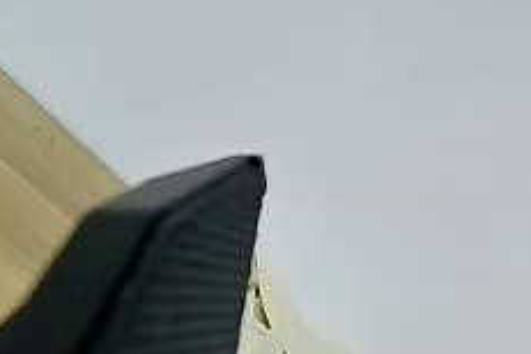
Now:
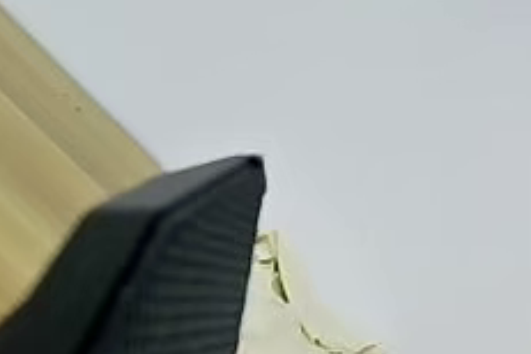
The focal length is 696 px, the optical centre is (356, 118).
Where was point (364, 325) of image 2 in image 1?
[349, 346]
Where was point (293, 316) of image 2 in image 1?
[275, 342]
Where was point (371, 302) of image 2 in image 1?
[354, 325]
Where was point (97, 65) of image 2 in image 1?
[69, 97]
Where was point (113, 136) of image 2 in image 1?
[87, 169]
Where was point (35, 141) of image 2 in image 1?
[5, 179]
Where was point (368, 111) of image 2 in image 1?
[345, 133]
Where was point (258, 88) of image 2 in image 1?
[233, 114]
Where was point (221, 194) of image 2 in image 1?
on the gripper
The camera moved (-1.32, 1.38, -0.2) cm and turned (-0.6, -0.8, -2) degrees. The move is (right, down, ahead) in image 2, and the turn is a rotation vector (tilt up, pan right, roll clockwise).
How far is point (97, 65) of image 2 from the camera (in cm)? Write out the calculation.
Match in image 1: (69, 97)
Lens distortion: small
With the camera's turn undone = (69, 97) rotated by (0.6, 0.8, 2) degrees = (81, 80)
Shift in x = 81 − 97 = -16 px
Pixels from centre = 81 − 356 = -275 px
Depth = (focal length × move right − pixels from centre × move ahead) ÷ shift = (696 × (-1.32) − (-275) × (-0.2)) ÷ (-16) = (-918.72 − 55) ÷ (-16) = -973.72 ÷ (-16) = 60.9 cm
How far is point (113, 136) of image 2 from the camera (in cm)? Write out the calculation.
Match in image 1: (87, 169)
Lens distortion: small
With the camera's turn undone = (87, 169) rotated by (0.6, 0.8, 2) degrees = (97, 152)
Shift in x = 97 − 113 = -16 px
Pixels from centre = 97 − 356 = -259 px
Depth = (focal length × move right − pixels from centre × move ahead) ÷ shift = (696 × (-1.32) − (-259) × (-0.2)) ÷ (-16) = (-918.72 − 51.8) ÷ (-16) = -970.52 ÷ (-16) = 60.7 cm
